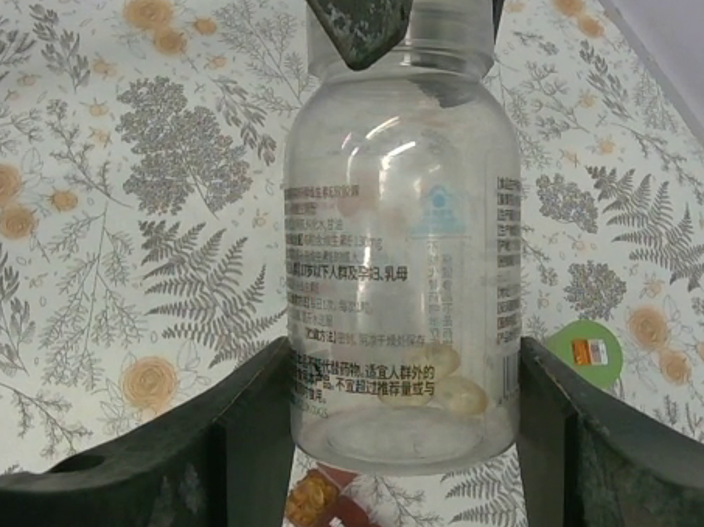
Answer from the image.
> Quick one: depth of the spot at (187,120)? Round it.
57 centimetres
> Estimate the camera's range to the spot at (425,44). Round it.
11 centimetres
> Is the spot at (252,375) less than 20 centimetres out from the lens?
Yes
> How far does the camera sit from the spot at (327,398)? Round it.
12 centimetres
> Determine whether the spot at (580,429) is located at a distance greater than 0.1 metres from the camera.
No
